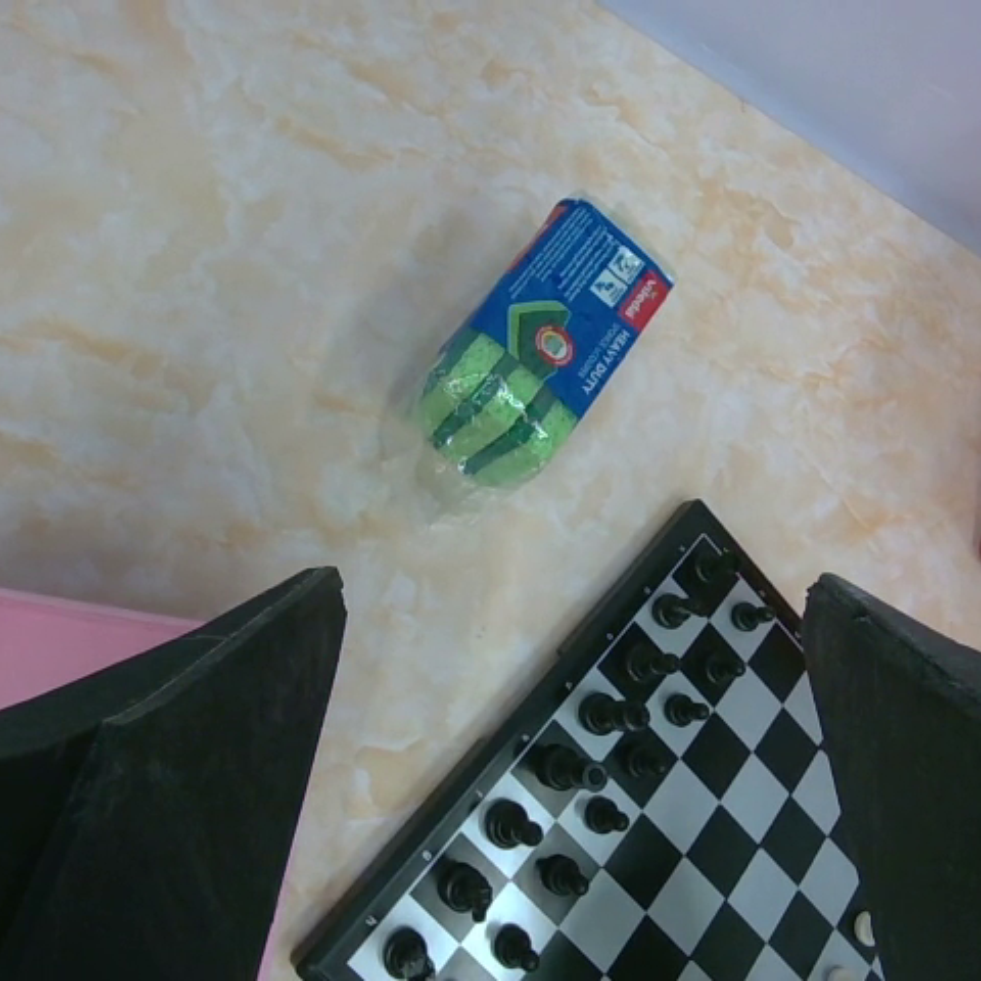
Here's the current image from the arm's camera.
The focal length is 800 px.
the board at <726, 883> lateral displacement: Right 3.1 inches
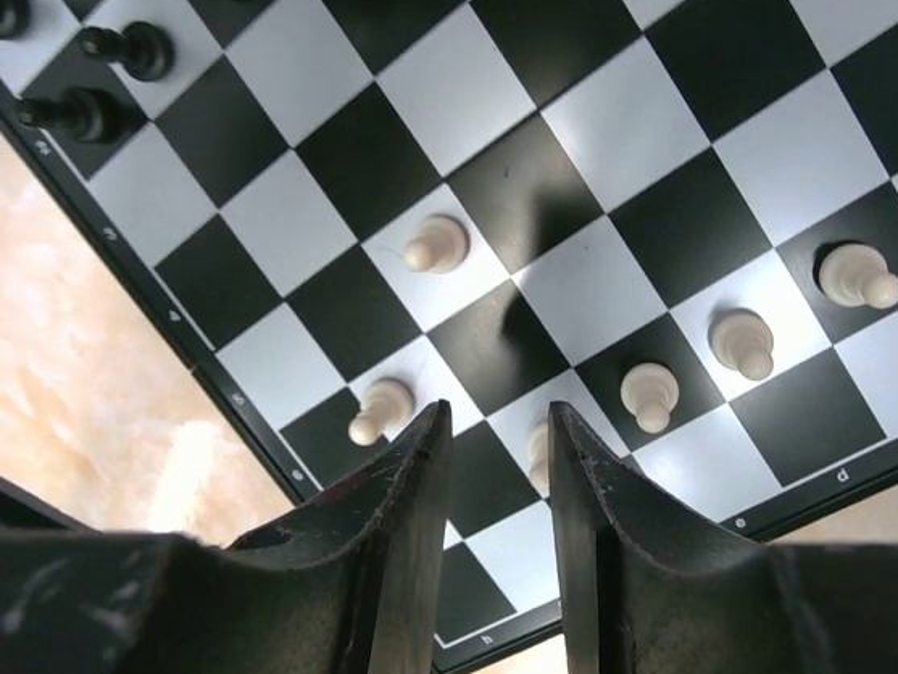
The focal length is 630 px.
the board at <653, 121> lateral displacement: Right 1.5 inches
